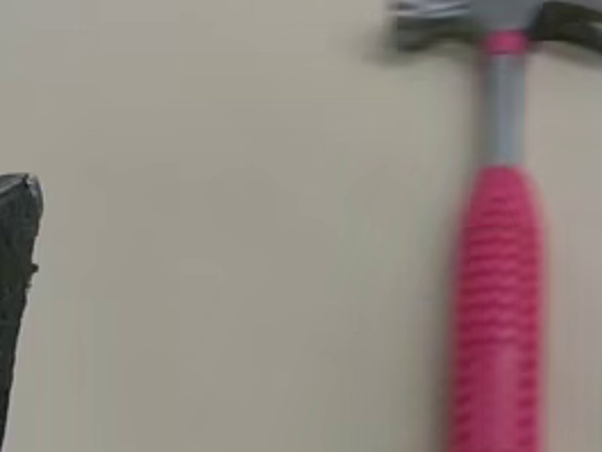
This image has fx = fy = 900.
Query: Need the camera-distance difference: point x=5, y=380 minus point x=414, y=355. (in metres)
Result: Roughly -0.137m.
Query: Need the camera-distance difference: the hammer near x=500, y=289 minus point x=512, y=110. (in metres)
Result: Roughly -0.050m.
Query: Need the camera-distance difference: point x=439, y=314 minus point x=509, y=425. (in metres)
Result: Roughly 0.038m.
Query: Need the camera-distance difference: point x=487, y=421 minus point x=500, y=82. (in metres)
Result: Roughly -0.074m.
